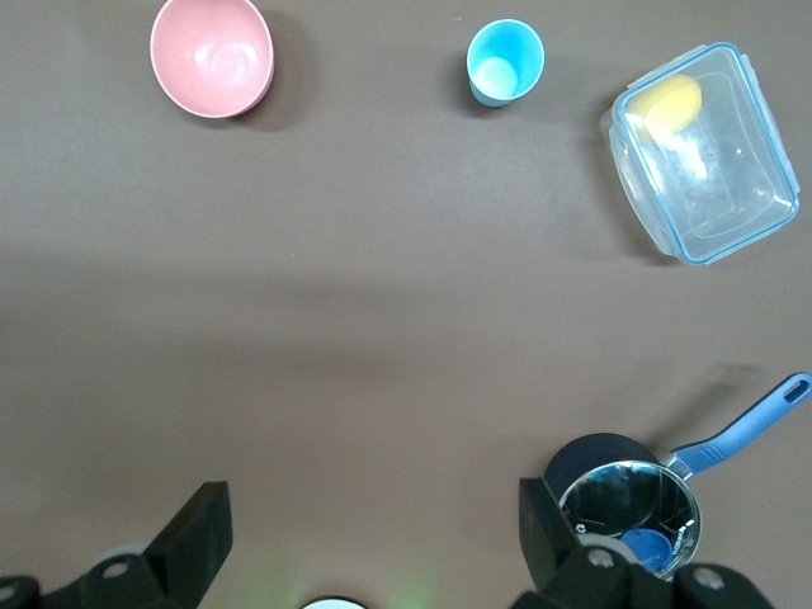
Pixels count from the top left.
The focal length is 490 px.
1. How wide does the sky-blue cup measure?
3.3 inches
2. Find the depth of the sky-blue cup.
21.4 inches
